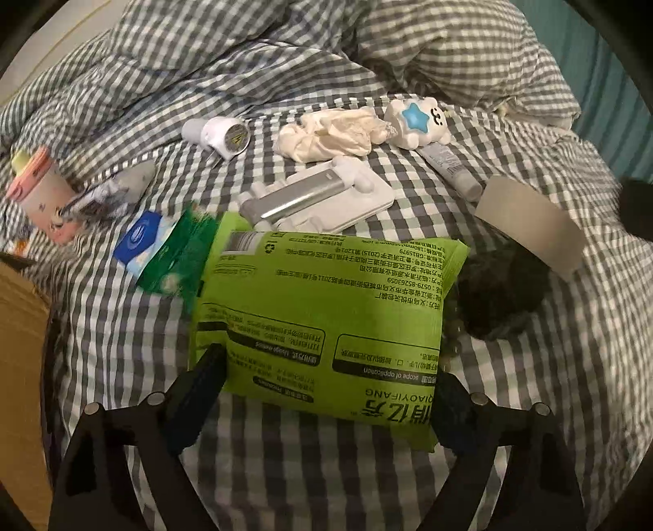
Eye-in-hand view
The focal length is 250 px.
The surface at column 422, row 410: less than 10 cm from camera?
yes

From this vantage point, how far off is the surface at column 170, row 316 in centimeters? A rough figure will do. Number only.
15

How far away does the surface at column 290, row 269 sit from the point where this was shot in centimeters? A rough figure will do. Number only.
10

